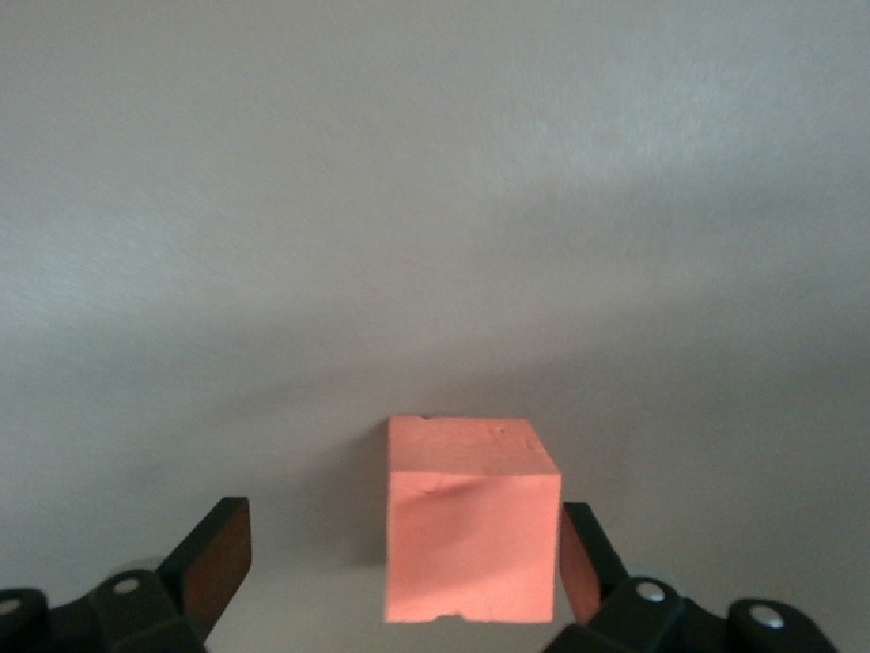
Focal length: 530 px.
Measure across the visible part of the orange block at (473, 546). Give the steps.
Actual span: about 7.8 cm
Edge pixels: (472, 621), (475, 418)
Span in the image = sqrt((475 - 472)^2 + (621 - 418)^2) = 203 px
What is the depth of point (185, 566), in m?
0.115
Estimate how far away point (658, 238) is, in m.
0.225
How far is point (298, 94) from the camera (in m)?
0.208
